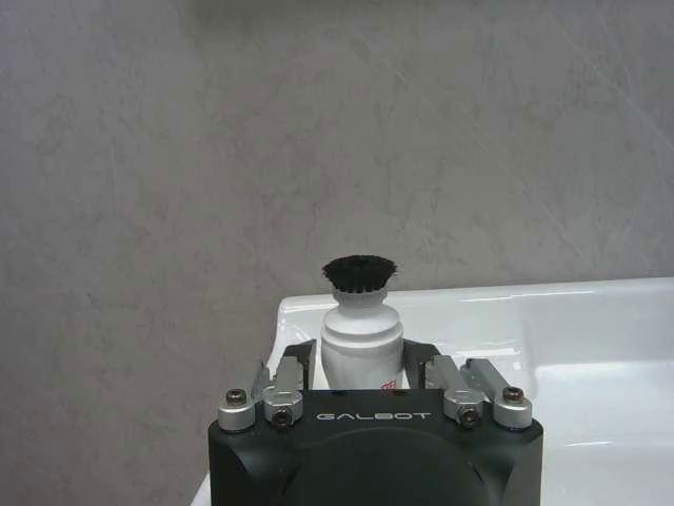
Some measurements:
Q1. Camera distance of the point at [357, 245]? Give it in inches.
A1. 15.3 in.

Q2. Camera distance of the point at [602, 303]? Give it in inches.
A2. 14.2 in.

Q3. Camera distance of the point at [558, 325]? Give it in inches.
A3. 14.3 in.

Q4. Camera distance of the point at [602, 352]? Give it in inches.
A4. 14.2 in.

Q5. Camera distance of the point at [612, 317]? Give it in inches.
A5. 14.1 in.

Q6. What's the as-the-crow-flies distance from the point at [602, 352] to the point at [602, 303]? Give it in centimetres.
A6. 4.4 cm.

